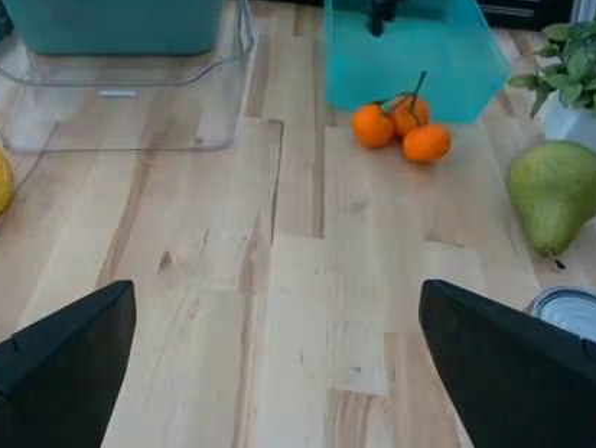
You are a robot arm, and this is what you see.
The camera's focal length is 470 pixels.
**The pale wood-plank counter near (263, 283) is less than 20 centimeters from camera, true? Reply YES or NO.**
NO

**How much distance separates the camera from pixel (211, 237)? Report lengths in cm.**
39.0

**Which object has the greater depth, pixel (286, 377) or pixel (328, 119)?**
pixel (328, 119)

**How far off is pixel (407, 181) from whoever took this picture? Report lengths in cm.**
47.1

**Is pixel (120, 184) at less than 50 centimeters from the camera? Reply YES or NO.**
YES

